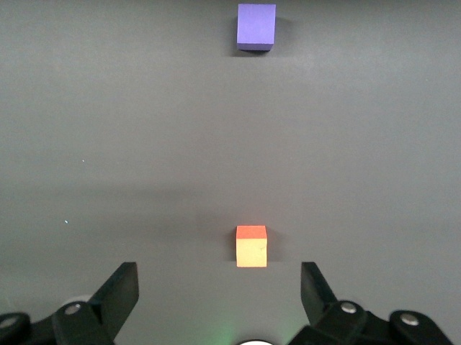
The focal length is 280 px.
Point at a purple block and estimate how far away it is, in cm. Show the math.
Location: (256, 18)
Edge pixels: (238, 26), (274, 27)
Apparent span = sqrt((274 - 238)**2 + (27 - 26)**2) = 36 px
Real span ~ 6.0 cm
Distance = focal length * real span / apparent span = 280 * 6.0 / 36 = 46.7 cm
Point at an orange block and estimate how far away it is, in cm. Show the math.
Location: (252, 236)
Edge pixels: (251, 226), (251, 267)
Apparent span = 267 - 226 = 41 px
Real span ~ 8.2 cm
Distance = focal length * real span / apparent span = 280 * 8.2 / 41 = 56.0 cm
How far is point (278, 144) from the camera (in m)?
0.552
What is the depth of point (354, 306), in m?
0.104
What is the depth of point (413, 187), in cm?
56.0
